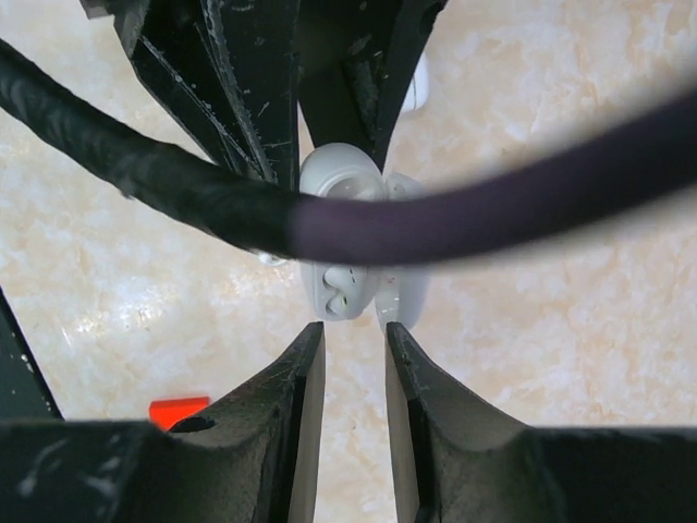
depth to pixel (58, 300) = 39.3 centimetres.
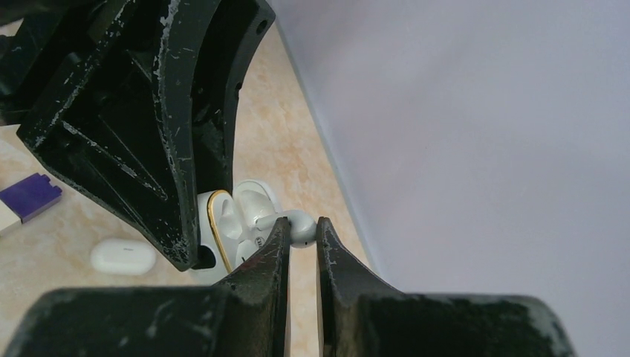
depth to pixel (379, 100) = 59.8 centimetres.
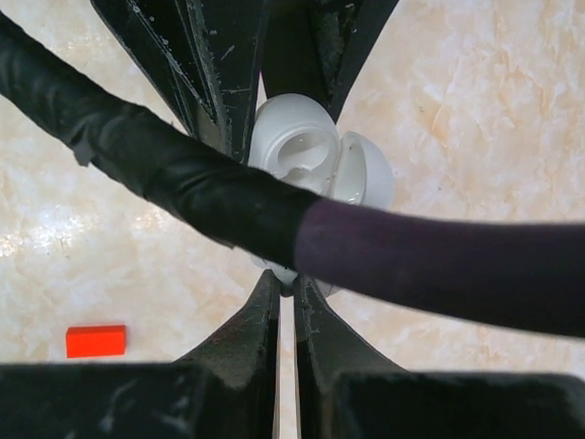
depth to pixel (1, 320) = 39.4 centimetres.
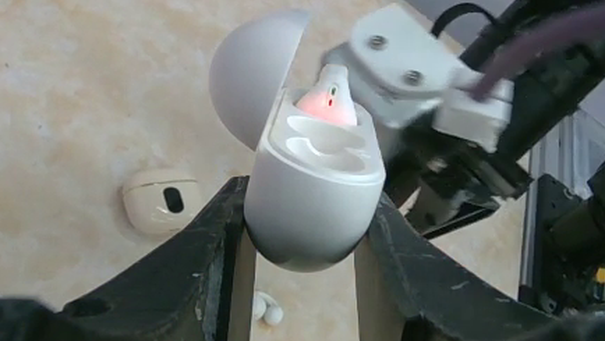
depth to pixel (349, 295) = 46.7 centimetres.
